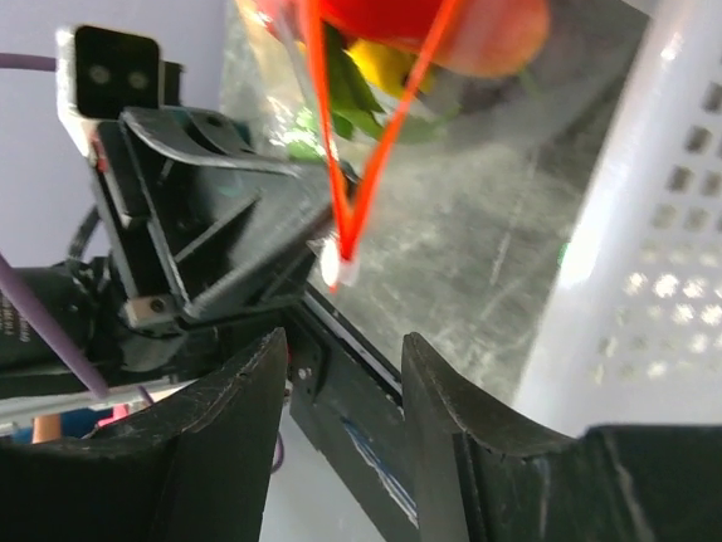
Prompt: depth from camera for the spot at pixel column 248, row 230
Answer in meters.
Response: 0.186 m

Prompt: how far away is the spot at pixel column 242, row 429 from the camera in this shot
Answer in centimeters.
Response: 9.5 cm

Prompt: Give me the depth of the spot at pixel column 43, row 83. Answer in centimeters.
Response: 57.8 cm

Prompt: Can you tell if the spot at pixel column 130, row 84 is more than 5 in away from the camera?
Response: yes

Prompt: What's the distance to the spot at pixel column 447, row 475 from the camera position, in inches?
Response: 2.7 in

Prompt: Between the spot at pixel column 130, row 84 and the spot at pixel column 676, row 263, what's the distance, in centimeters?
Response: 24.7 cm

